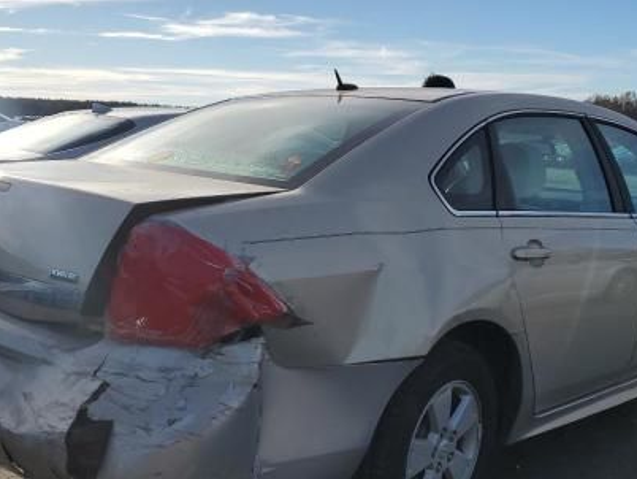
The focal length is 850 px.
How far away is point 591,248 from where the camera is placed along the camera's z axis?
3.64 metres

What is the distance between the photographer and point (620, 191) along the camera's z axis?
4061 mm

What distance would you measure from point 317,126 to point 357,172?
503mm

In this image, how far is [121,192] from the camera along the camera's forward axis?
2.67 meters

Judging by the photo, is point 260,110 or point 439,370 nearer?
point 439,370

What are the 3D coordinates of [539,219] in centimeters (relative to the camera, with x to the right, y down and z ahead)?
(90, -8, 346)

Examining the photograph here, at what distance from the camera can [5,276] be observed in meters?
2.74

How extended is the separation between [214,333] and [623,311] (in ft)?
7.28

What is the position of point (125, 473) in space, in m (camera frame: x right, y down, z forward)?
(-0.52, 0.64, 2.32)

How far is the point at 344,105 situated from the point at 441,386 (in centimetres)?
126

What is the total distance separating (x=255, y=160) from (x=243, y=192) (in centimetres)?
44

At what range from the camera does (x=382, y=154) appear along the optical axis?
3.02 meters

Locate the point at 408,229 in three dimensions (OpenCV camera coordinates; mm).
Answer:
(304, -35, 2893)

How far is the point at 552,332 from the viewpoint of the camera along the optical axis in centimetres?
343

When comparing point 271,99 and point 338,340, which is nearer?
point 338,340

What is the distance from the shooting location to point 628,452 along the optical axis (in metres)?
4.15

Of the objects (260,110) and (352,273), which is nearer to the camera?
(352,273)

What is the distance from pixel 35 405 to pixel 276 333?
2.35 feet

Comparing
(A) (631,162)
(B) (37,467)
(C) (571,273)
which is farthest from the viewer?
(A) (631,162)

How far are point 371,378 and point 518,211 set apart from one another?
1.07m

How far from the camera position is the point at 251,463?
243cm

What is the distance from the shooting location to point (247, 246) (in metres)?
2.47

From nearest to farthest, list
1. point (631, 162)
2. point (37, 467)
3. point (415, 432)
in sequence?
point (37, 467) → point (415, 432) → point (631, 162)
